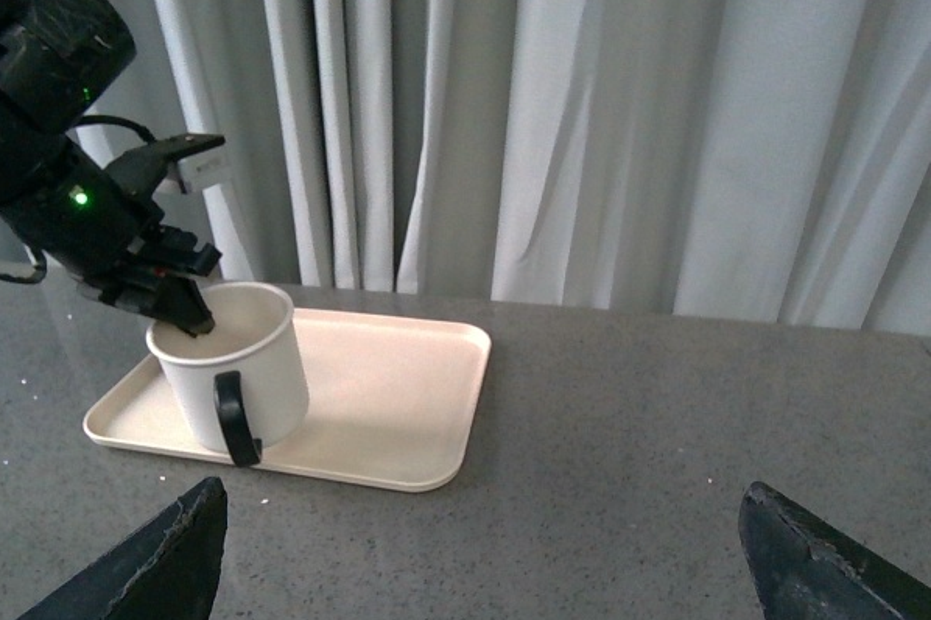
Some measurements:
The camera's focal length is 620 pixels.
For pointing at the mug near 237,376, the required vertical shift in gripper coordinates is down.
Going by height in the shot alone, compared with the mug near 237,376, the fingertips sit lower.
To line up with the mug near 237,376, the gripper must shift left.
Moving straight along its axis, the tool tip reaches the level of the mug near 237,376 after 26.0 cm.
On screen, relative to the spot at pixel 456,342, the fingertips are lower.
